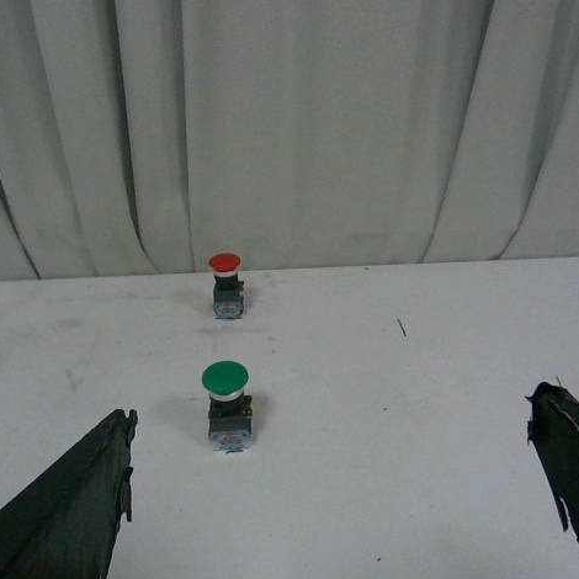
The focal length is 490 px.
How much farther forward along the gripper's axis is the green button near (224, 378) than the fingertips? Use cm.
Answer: 25.3 cm
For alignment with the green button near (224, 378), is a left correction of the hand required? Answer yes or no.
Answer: yes
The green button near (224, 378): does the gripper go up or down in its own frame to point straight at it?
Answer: down
